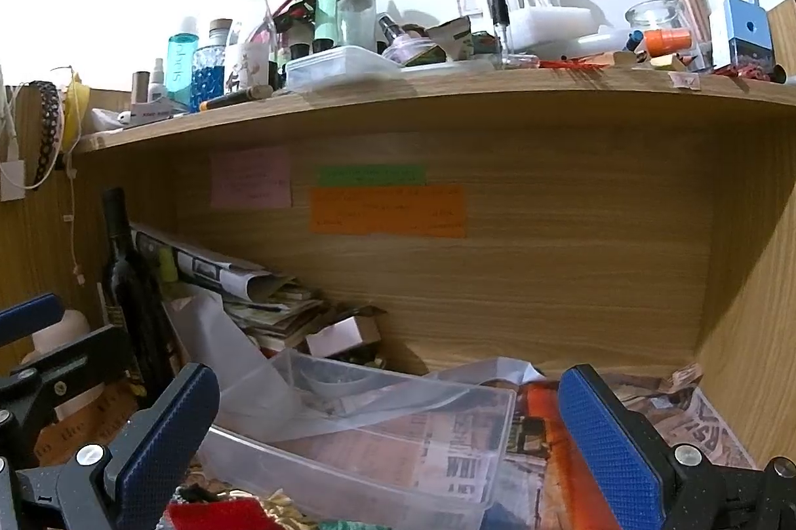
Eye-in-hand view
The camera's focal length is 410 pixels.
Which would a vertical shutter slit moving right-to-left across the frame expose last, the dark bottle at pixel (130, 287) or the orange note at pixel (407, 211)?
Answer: the dark bottle
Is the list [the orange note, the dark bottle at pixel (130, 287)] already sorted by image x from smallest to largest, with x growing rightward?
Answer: no
